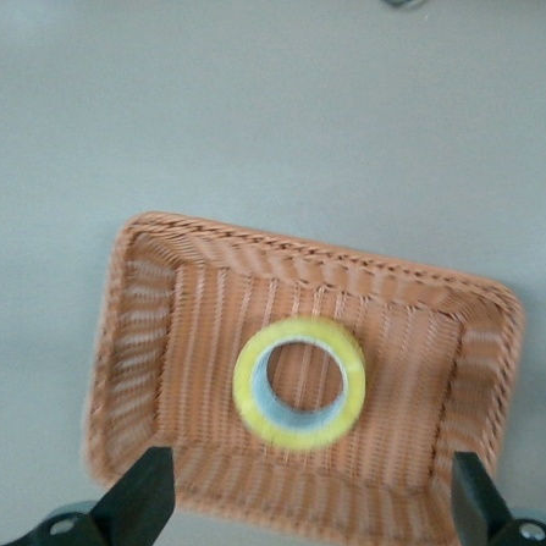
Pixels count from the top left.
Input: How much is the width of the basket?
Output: About 24.3 centimetres.
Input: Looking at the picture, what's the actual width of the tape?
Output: Around 11.2 centimetres, I'd say.
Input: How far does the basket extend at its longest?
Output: 34.5 centimetres, roughly.
